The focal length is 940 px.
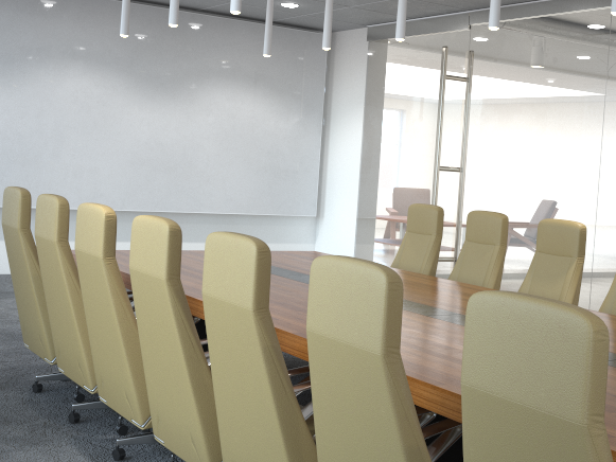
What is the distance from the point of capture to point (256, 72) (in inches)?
476

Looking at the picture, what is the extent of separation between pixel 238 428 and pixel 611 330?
7.61 feet

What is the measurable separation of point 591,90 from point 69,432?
5.73 metres

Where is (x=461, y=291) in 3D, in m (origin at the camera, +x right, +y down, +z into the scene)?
(1.04, 0.41, 6.32)

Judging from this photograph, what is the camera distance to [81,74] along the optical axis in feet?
35.9

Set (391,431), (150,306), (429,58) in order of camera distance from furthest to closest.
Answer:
1. (429,58)
2. (150,306)
3. (391,431)

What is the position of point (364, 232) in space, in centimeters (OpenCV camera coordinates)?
(72, 2, 1199)

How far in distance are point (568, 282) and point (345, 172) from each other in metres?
6.10

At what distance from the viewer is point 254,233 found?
12551 millimetres

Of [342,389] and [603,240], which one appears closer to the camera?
[342,389]

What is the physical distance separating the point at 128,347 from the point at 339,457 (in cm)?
203

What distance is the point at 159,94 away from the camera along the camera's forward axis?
37.6ft

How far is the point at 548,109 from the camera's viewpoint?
9.27m

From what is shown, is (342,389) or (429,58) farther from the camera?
(429,58)

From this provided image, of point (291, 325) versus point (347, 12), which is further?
point (347, 12)

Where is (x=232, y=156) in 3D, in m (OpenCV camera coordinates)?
(-0.96, -0.96, 12.04)

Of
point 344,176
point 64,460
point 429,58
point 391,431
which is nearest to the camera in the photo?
point 391,431

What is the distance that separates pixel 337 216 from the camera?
1259 centimetres

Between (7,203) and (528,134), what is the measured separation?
5335 millimetres

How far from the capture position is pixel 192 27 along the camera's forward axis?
11.6m

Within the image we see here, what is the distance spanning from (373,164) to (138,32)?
328 centimetres

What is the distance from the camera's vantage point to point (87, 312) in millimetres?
5252

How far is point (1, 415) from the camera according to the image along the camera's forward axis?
236 inches
